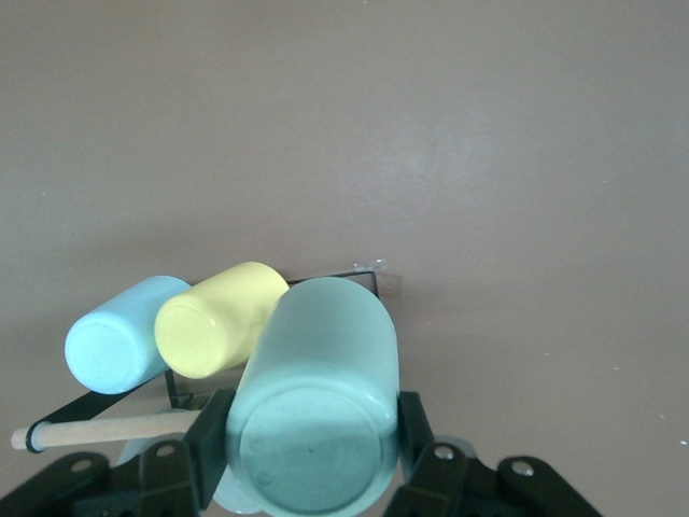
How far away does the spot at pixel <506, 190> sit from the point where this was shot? Approx. 40.2cm
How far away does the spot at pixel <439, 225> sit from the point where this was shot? Approx. 40.9cm
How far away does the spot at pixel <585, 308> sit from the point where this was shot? Approx. 40.7cm
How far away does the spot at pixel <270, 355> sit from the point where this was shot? Approx. 14.0cm
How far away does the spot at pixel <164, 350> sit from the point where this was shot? Approx. 26.2cm
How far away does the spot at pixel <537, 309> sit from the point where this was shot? Approx. 41.0cm
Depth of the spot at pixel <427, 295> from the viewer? Approx. 41.6cm
